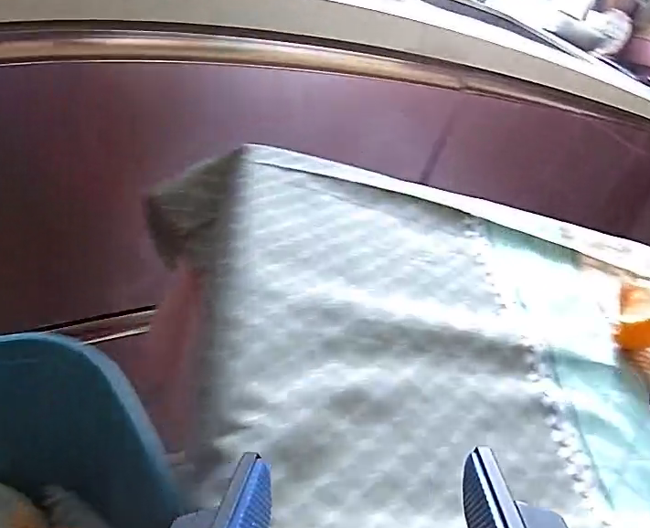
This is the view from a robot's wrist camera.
Query: Of pixel column 62, row 92 and pixel column 251, row 227, which is a longer way from the camera? Format: JSON
Result: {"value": "pixel column 62, row 92"}
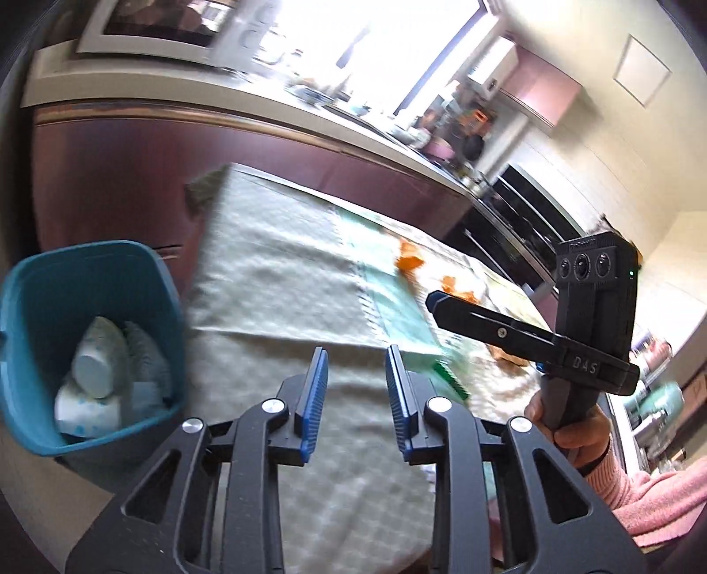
Query: Of pixel column 384, row 282 and pixel column 312, row 119, which is a longer way from the camera? Format: JSON
Result: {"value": "pixel column 312, row 119"}
